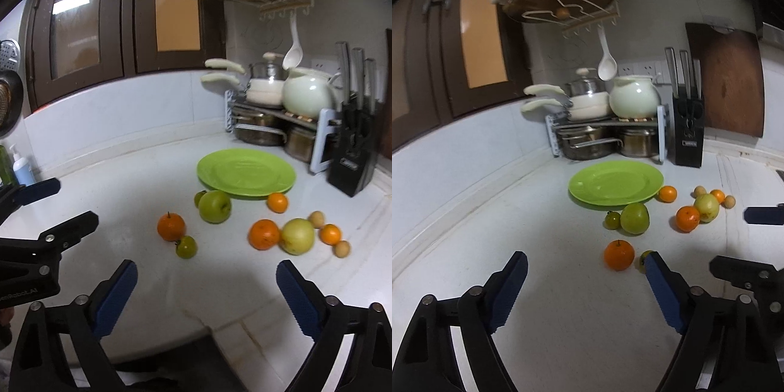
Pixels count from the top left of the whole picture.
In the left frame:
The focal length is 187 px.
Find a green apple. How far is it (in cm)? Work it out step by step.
Position in the image: (215, 207)
Edges: (198, 207), (231, 207)
Size in the image = 231 - 198 = 33 px
Physical size ≈ 5.0 cm
Distance from the camera = focal length · physical size / size in the image = 187 · 5.0 / 33 = 28.3 cm
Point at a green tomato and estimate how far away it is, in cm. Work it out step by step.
Position in the image: (187, 247)
Edges: (186, 235), (187, 259)
Size in the image = √((187 - 186)² + (259 - 235)²) = 24 px
Physical size ≈ 3.1 cm
Distance from the camera = focal length · physical size / size in the image = 187 · 3.1 / 24 = 24.2 cm
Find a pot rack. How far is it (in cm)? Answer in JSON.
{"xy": [323, 142], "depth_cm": 34.7}
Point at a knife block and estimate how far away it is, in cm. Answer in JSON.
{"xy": [352, 157], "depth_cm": 30.6}
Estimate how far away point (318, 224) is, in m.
0.262
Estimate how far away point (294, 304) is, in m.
0.081
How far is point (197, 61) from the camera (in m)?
0.544
